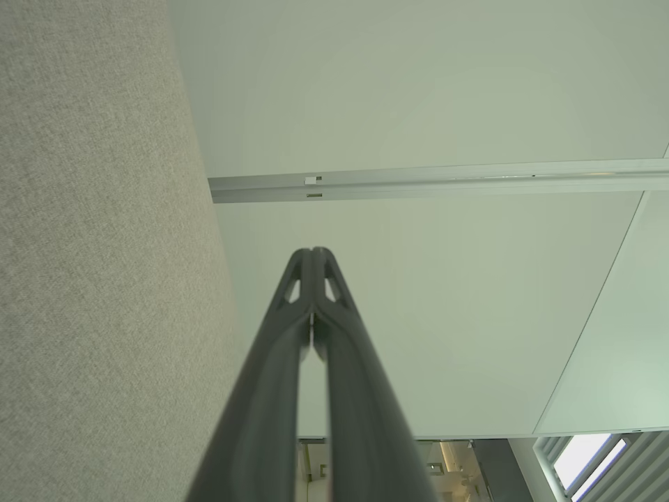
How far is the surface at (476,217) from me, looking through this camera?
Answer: 79.0 centimetres.
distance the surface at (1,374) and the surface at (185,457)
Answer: 22.6 centimetres.
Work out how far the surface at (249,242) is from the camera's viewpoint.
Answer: 83.4 centimetres.
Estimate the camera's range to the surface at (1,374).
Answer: 13.4 centimetres.
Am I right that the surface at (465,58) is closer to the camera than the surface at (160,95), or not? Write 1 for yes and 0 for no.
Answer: 0
